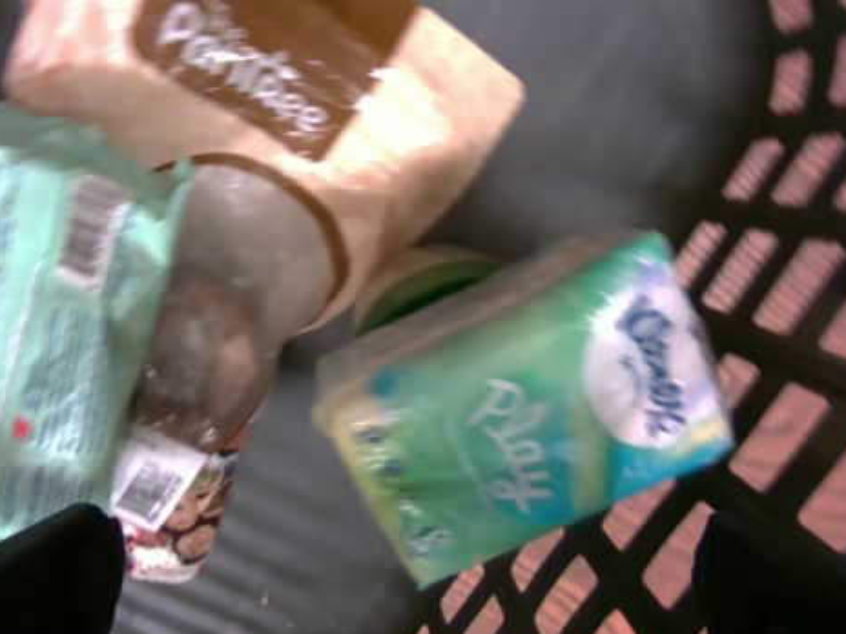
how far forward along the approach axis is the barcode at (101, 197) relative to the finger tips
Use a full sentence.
The barcode at (101, 197) lies ahead of the gripper tips, along the gripper axis, by 7.9 centimetres.
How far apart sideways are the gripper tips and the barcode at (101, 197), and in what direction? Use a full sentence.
The side offset from the fingertips to the barcode at (101, 197) works out to 7.6 centimetres to the left.
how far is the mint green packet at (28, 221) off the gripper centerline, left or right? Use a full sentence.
Lining my fingers up with the mint green packet at (28, 221) takes a sideways move of 9.5 centimetres to the left.
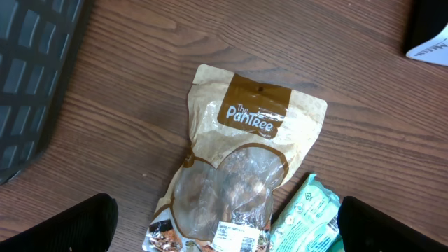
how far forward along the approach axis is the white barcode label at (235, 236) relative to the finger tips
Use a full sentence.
The white barcode label at (235, 236) lies ahead of the gripper tips, along the gripper axis, by 9.9 centimetres.
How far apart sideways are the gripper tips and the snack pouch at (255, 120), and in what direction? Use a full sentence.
The side offset from the fingertips to the snack pouch at (255, 120) works out to 3.5 centimetres to the right.
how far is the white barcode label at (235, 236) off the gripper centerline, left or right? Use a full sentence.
Lining my fingers up with the white barcode label at (235, 236) takes a sideways move of 1.2 centimetres to the right.
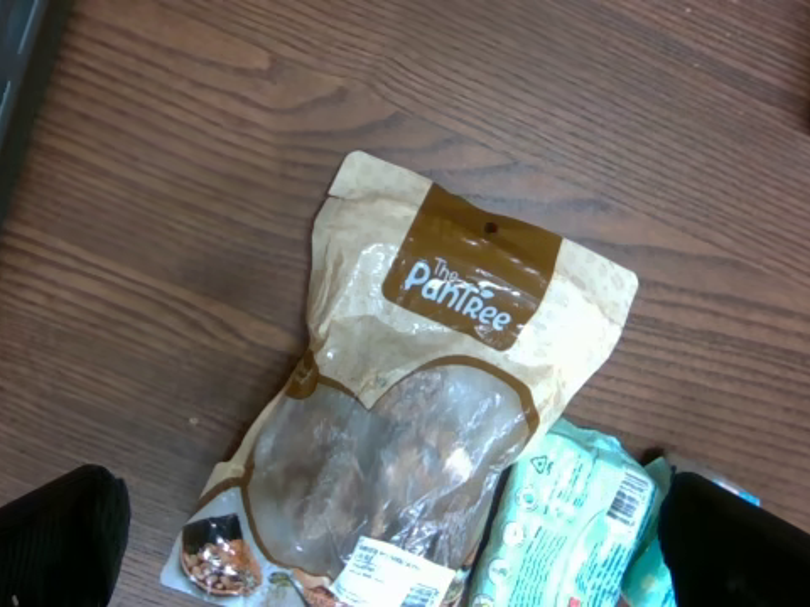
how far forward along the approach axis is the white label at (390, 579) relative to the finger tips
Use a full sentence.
The white label at (390, 579) lies ahead of the gripper tips, along the gripper axis, by 9.7 centimetres.
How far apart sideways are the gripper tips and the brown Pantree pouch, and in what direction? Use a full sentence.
The side offset from the fingertips to the brown Pantree pouch works out to 3.9 centimetres to the right.
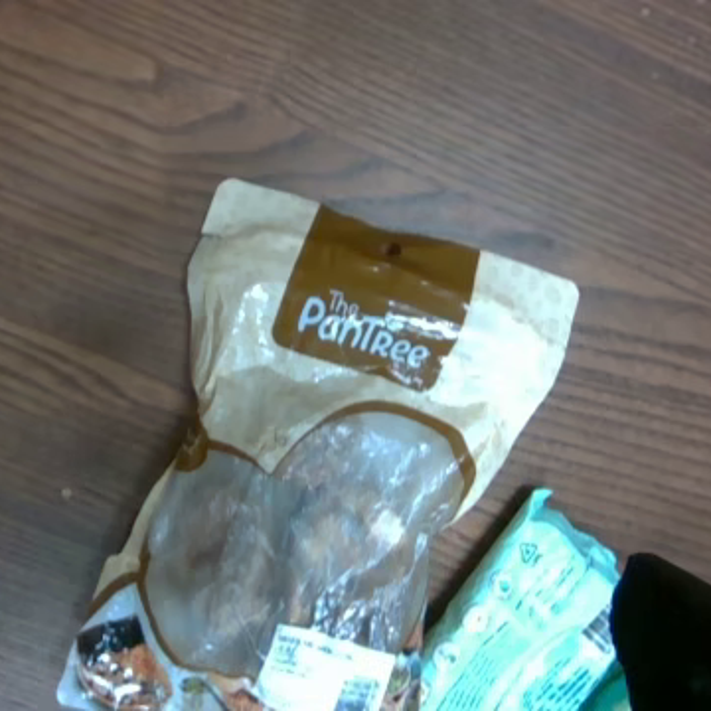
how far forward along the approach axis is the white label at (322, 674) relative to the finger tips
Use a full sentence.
The white label at (322, 674) lies ahead of the gripper tips, along the gripper axis, by 9.8 centimetres.
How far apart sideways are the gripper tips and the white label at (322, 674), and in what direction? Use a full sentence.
The side offset from the fingertips to the white label at (322, 674) works out to 1.2 centimetres to the right.
